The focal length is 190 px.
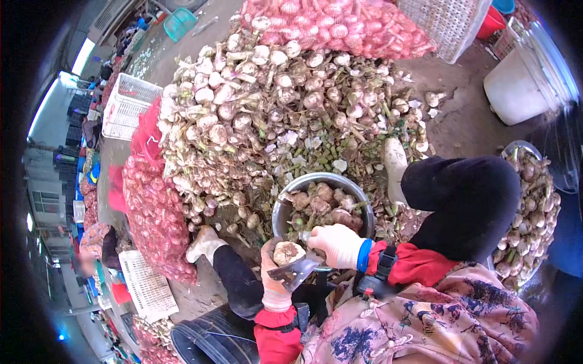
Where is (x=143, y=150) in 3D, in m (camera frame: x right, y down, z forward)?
(-0.679, -0.151, 0.539)

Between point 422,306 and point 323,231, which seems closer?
point 422,306

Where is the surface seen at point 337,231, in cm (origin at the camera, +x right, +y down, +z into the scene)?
(6.0, 9.2, 38.5)

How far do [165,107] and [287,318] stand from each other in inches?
22.17

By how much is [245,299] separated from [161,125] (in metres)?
0.626

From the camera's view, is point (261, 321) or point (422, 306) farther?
point (261, 321)

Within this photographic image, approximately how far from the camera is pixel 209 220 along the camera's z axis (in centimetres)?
85.0

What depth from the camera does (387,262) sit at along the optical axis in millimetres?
296

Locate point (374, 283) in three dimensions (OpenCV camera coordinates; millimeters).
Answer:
(117, 173, 292)

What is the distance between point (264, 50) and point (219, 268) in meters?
0.768

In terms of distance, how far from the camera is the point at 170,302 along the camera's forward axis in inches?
34.85

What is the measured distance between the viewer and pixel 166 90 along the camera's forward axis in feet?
1.183

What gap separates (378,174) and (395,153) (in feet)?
0.355

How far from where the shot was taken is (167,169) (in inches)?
23.44

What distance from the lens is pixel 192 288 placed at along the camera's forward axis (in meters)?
0.906

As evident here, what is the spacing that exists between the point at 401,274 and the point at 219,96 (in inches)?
23.59

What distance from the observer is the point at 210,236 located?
0.780 meters

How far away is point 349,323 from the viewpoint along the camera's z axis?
0.260 m

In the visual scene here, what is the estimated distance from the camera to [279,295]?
0.305m

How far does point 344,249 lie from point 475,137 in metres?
0.823
